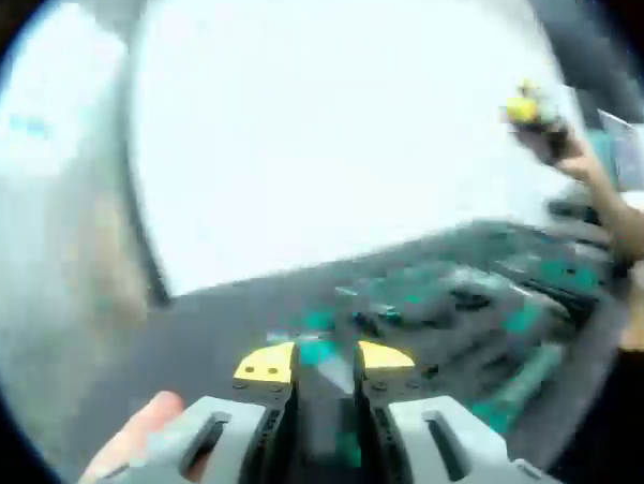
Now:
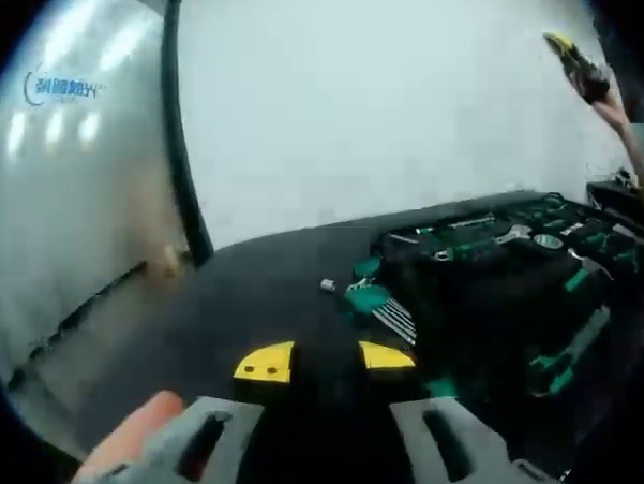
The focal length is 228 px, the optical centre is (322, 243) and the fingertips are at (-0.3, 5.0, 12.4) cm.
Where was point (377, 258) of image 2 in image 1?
[328, 306]
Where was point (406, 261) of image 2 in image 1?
[354, 314]
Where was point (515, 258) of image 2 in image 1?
[458, 305]
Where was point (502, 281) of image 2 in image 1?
[448, 331]
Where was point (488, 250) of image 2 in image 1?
[430, 300]
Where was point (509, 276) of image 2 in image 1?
[455, 325]
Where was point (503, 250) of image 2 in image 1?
[446, 298]
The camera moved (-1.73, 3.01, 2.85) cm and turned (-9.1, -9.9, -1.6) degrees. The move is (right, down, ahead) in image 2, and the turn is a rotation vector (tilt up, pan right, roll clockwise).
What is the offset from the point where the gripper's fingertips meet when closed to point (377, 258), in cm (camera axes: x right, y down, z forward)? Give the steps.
Same point in image 1: (328, 306)
Lens distortion: too large to triangulate
Estimated depth: about 35.0 cm
Right of the camera: about 8.6 cm
Down from the camera: about 2.3 cm
From the fingertips = (right, down, depth) - fingertips = (8.6, 2.3, 35.0) - (-0.3, 5.0, 12.4) = (8.9, -2.7, 22.6) cm
Between the fingers? no
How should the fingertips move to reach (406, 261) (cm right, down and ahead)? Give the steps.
Same point in image 1: (354, 314)
Lens distortion: too large to triangulate
Estimated depth: about 27.1 cm
Right of the camera: about 10.5 cm
Down from the camera: about 2.2 cm
From the fingertips = (right, down, depth) - fingertips = (10.5, 2.2, 27.1) - (-0.3, 5.0, 12.4) = (10.8, -2.8, 14.7) cm
Between the fingers? no
